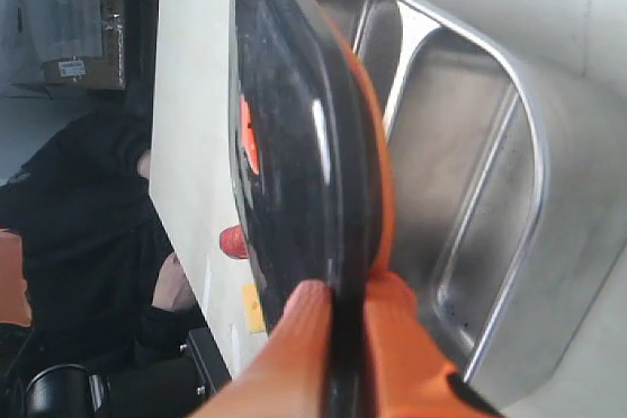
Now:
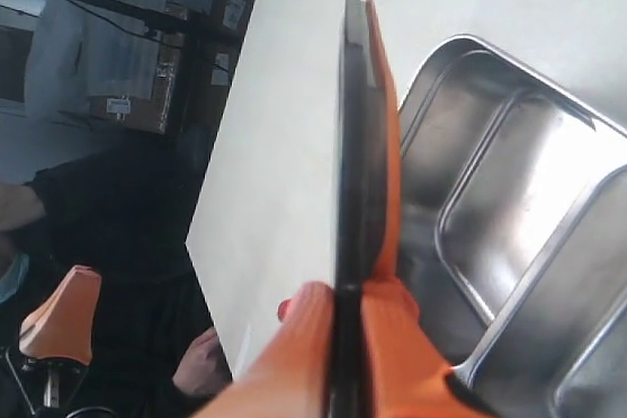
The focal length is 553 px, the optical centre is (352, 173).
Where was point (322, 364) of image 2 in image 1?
on the gripper
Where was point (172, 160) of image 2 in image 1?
[127, 114]
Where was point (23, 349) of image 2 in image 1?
out of view
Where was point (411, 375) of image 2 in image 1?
on the gripper
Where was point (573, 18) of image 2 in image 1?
out of view
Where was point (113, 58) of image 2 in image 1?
[55, 18]
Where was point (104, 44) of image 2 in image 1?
[42, 5]
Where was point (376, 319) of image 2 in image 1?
on the gripper
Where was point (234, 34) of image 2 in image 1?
out of view
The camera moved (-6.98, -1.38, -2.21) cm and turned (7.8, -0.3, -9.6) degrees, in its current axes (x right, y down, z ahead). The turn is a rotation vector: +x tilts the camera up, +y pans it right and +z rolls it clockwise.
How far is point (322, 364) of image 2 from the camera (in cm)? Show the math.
In image 1: it moves with the camera, so can't triangulate
Depth by eye: about 8.3 cm
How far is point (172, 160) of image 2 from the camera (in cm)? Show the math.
In image 1: (127, 114)
Lens distortion: small
Without the rotation = (127, 114) rotated by (-7.8, 0.3, 9.6) degrees = (139, 153)
Disparity in x = 139 - 172 = -33 px
Pixels from centre = 139 - 352 = -213 px
Depth = (focal length * move right - pixels from centre * move ahead) / disparity = (553 * (-6.98) - (-213) * (-2.21)) / (-33) = (-3859.94 - 470.73) / (-33) = -4330.67 / (-33) = 131.2 cm
